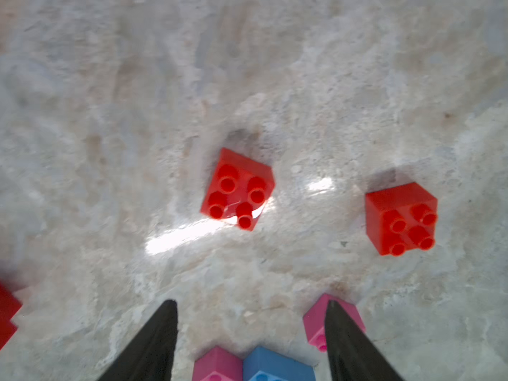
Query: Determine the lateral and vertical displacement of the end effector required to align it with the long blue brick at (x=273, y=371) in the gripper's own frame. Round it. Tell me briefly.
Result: Shift 1in right and 6in down.
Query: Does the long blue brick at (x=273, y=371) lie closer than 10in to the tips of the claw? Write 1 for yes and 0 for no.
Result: 1
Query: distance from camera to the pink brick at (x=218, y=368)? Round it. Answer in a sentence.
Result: The pink brick at (x=218, y=368) has a depth from the camera of 8in.
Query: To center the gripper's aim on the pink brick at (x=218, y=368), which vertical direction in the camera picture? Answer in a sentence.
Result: Going by the hand-eye camera, the hand must shift toward the pink brick at (x=218, y=368) down.
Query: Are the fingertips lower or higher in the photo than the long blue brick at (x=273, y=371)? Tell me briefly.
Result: The fingertips are higher in the photo.
